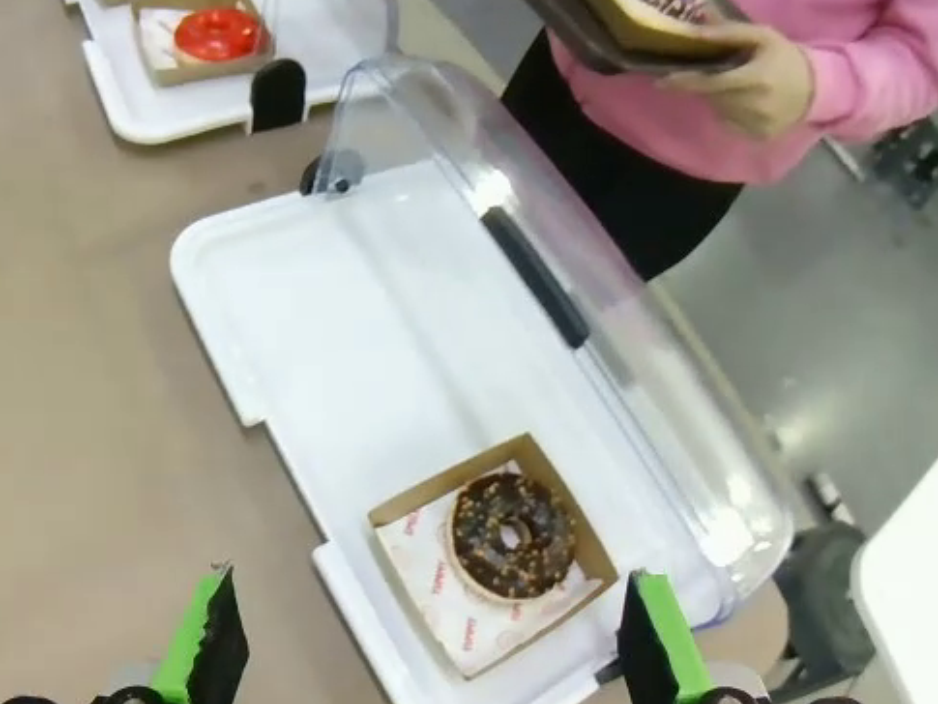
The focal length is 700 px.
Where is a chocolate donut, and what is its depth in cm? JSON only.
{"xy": [513, 573], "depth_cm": 46.0}
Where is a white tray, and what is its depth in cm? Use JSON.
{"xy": [323, 31], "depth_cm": 60.2}
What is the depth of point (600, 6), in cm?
50.5
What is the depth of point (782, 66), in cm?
47.7
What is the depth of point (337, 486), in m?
0.491
